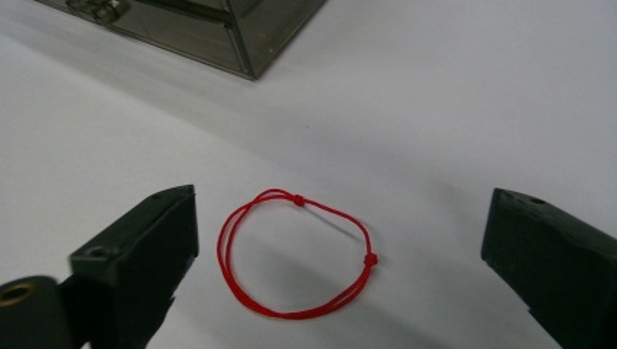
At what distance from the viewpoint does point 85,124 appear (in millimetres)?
171

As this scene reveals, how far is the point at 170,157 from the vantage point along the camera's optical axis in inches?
5.97

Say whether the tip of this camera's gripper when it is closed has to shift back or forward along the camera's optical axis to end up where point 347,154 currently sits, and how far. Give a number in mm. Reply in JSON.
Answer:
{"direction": "forward", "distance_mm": 26}

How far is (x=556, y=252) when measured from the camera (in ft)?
0.209

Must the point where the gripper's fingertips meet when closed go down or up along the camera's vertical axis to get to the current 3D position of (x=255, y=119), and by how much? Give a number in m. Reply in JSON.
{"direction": "up", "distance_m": 0.033}

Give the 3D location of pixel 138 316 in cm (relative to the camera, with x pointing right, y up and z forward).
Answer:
(-3.3, -2.7, 6.1)

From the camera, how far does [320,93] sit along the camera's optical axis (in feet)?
0.523

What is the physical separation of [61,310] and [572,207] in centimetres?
15.2

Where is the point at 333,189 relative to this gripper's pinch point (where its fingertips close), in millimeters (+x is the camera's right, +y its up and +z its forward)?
(2, 0, 19)

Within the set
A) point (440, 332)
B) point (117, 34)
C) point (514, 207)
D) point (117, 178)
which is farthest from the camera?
point (117, 34)

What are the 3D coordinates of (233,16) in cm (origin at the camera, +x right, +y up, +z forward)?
(-3.3, 6.9, 13.8)

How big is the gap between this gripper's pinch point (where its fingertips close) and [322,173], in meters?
0.024

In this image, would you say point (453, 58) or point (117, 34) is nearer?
point (453, 58)

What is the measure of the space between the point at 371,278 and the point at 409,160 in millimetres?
52

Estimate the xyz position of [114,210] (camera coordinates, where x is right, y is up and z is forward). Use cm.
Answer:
(-8.7, -1.6, 14.1)

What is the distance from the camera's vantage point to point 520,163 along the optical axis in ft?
0.417

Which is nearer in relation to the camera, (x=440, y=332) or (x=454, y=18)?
(x=440, y=332)

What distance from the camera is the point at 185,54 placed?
0.186m

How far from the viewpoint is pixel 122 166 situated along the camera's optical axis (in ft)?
0.503

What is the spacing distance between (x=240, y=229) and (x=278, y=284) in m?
0.028

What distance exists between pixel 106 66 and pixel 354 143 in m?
0.162

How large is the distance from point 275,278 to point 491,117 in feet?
0.381

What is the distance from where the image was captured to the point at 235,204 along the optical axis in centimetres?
13.4

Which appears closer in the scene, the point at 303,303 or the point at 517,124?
the point at 303,303

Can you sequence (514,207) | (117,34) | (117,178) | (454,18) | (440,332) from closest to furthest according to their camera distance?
(514,207), (440,332), (117,178), (454,18), (117,34)

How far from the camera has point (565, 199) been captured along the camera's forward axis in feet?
0.386

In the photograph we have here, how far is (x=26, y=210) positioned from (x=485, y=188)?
20.4 cm
